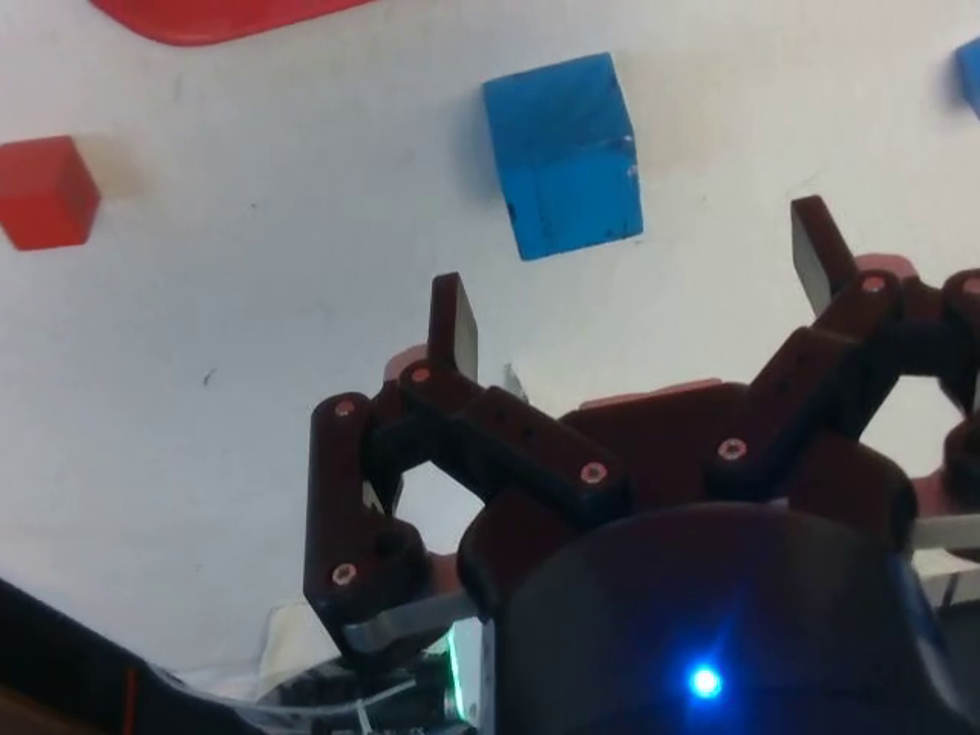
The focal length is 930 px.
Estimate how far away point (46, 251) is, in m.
0.40
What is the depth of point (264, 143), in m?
0.36
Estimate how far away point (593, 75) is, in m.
0.34
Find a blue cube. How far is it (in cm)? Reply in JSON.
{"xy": [564, 156], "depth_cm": 32.1}
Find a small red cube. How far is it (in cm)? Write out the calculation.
Pixel: (45, 192)
Edges: (50, 138), (50, 248)
Size in pixels = 248 - 138 = 110 px
Real size ≈ 4.1 cm
Depth = focal length × real size / size in pixels = 930 × 4.1 / 110 = 34.7 cm
